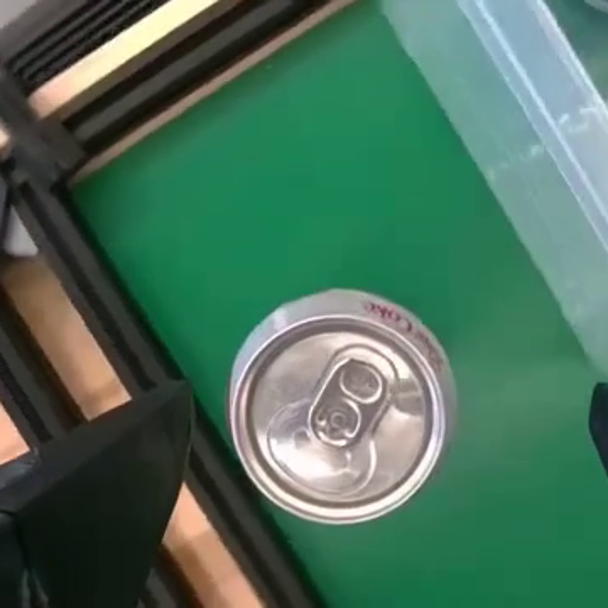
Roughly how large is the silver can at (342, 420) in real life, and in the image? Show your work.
Real size ~ 6.2 cm
Edges: (342, 291), (342, 522)
Apparent size = 522 - 291 = 231 px
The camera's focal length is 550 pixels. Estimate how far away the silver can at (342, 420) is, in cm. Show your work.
Depth = focal length * real size / apparent size = 550 * 6.2 / 231 = 14.8 cm
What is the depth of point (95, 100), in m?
0.247
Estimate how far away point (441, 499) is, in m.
0.267
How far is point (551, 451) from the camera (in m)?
0.263
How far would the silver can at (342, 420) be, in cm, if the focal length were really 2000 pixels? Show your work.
Depth = focal length * real size / apparent size = 2000 * 6.2 / 231 = 53.7 cm
